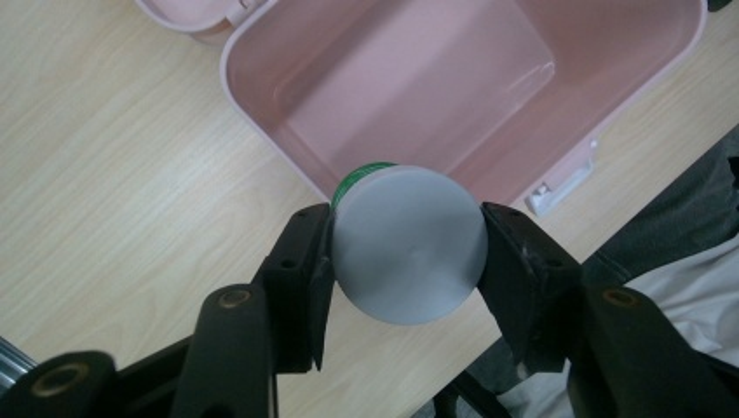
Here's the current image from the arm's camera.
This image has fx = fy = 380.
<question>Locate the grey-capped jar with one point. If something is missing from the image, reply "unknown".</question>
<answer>406,242</answer>
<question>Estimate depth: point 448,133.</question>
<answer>31.7 cm</answer>
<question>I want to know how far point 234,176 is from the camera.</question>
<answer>30.6 cm</answer>
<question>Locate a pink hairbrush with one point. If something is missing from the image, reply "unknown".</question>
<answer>unknown</answer>
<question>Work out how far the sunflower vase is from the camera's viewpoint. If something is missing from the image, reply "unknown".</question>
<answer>unknown</answer>
